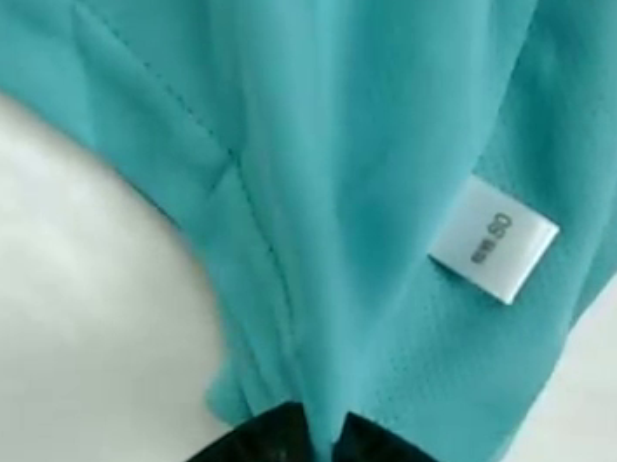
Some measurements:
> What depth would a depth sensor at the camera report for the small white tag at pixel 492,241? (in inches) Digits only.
5.6
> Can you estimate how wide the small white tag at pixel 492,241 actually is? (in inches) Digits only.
0.7
